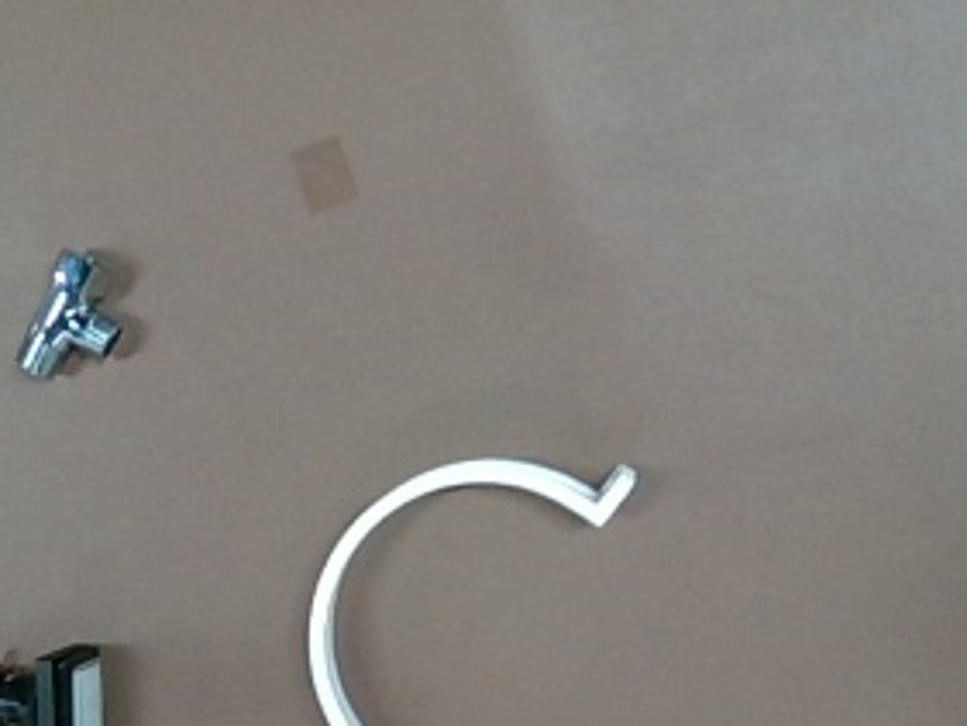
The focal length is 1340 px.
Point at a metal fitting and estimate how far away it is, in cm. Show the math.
Position in the image: (67, 321)
Endpoints: (59, 365), (101, 267)
Apparent size = √((101 − 59)² + (365 − 267)²) = 107 px
True size ≈ 5.0 cm
Depth = focal length × true size ÷ apparent size = 1340 × 5.0 ÷ 107 = 62.6 cm
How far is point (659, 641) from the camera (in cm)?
61.2
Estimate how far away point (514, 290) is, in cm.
60.0
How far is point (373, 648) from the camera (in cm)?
62.0
